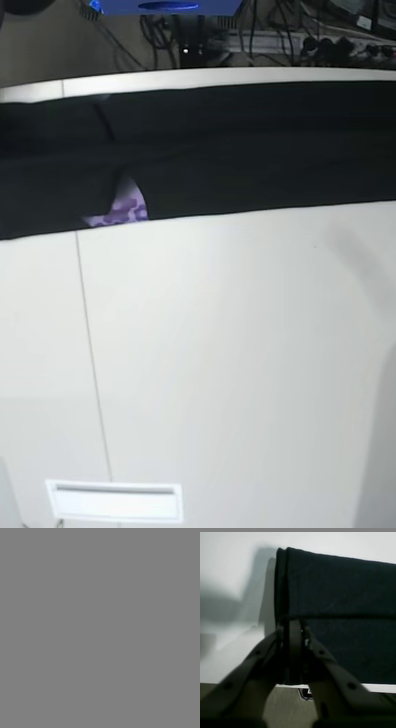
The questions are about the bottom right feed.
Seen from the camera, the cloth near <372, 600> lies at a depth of 19.2 centimeters.
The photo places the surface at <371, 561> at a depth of 20.1 centimeters.
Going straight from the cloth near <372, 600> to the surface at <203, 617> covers 21.3 centimeters.
